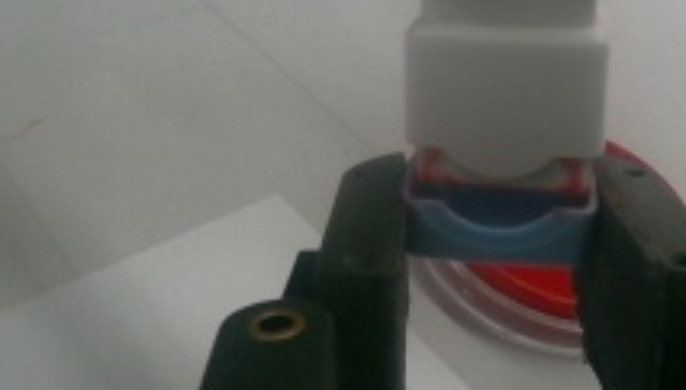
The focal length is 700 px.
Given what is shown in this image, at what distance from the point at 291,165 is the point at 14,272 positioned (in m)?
0.075

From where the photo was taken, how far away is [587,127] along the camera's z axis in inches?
3.15

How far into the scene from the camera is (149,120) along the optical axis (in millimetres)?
217

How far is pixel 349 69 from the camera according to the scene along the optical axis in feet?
0.820

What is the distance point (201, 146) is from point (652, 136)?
15.5 cm

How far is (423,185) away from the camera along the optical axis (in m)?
0.086

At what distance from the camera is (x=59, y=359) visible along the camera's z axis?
0.156 meters

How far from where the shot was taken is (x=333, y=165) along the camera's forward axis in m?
0.210

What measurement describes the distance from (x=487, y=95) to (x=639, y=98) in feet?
0.670

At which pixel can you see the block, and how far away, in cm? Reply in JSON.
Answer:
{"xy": [504, 104], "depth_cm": 8.1}

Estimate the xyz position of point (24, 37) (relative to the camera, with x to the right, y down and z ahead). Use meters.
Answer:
(-0.103, -0.052, 0.241)

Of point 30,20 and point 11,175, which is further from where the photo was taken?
point 30,20

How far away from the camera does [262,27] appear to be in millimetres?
263

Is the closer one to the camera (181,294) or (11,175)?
(181,294)

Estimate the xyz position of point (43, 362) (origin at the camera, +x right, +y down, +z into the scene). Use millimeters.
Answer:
(-62, 35, 156)

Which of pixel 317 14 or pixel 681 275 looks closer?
pixel 681 275

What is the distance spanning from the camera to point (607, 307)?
81 mm

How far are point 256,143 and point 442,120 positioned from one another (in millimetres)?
137
